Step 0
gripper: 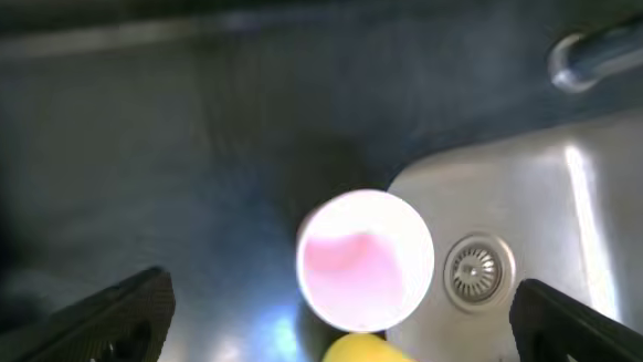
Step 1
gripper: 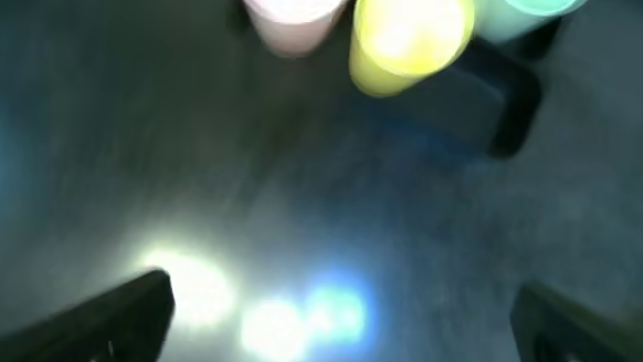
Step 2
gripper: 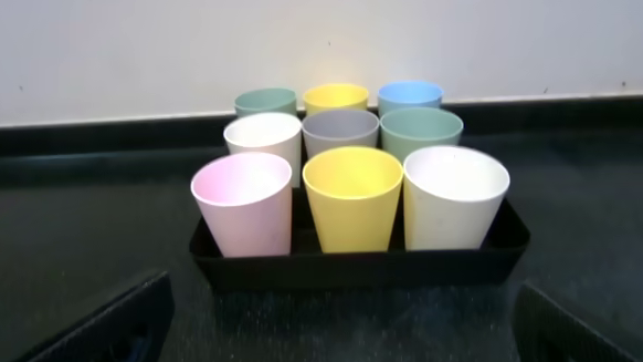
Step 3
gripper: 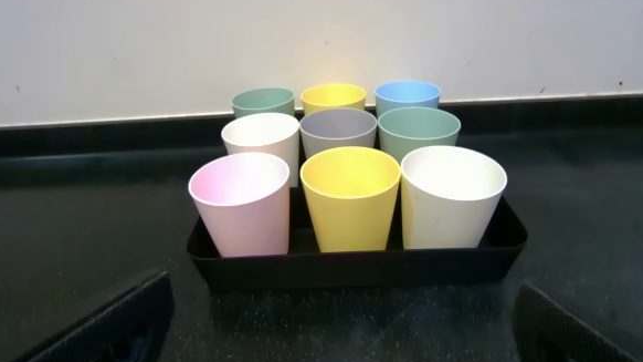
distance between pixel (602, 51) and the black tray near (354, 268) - 0.43 m
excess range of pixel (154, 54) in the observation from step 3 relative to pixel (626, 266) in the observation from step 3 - 0.16 m
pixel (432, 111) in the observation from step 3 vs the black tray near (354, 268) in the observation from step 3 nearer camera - the black tray near (354, 268) in the observation from step 3
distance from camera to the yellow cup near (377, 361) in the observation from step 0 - 0.22 m
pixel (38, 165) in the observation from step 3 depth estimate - 0.50 m
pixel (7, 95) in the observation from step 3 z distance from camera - 0.48 m
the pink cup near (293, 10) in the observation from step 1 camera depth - 0.23 m
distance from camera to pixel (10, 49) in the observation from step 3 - 0.45 m
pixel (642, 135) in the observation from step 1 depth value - 0.35 m
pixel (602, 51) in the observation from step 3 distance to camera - 0.44 m
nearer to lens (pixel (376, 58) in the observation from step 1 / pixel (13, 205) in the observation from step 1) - pixel (376, 58) in the observation from step 1
